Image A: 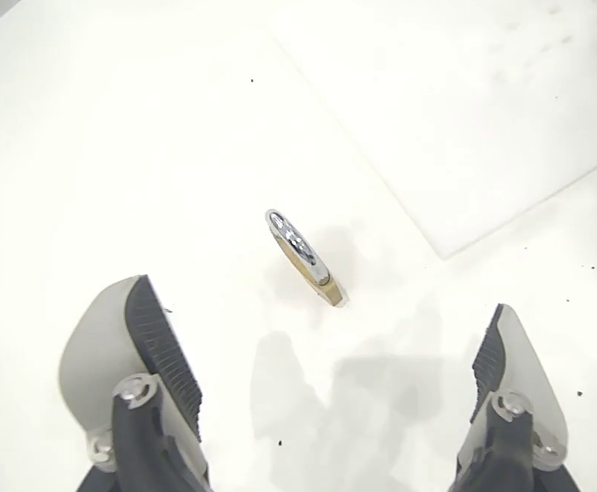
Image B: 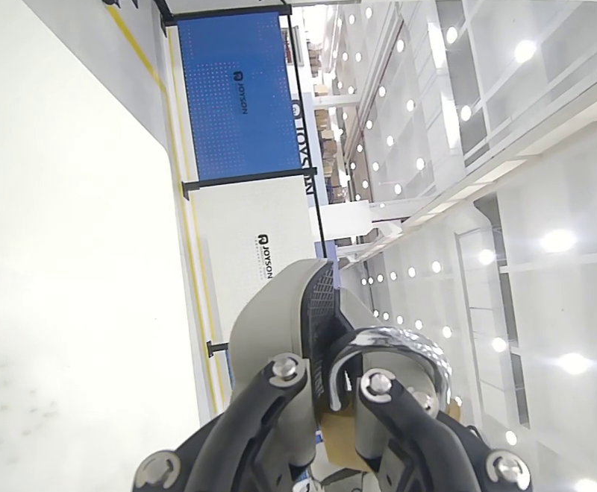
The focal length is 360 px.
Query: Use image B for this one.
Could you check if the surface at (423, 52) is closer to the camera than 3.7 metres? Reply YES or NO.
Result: NO
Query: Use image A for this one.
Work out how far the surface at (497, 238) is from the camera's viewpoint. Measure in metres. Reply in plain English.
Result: The depth is 0.184 metres.
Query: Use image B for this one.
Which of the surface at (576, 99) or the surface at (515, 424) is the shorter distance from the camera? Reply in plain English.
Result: I'd say the surface at (576, 99).
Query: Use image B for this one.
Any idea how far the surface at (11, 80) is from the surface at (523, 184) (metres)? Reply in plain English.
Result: Approximately 5.752 metres.
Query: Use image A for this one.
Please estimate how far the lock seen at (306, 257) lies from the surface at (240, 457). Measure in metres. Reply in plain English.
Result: The distance is about 0.117 metres.
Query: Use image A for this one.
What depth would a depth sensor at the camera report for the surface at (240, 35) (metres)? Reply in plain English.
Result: I'd say 0.269 metres.
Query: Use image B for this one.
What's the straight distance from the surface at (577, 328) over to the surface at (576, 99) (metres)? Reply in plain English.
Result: I'd say 2.748 metres.
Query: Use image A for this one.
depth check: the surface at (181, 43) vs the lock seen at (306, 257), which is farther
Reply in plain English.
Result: The surface at (181, 43) lies farther out.
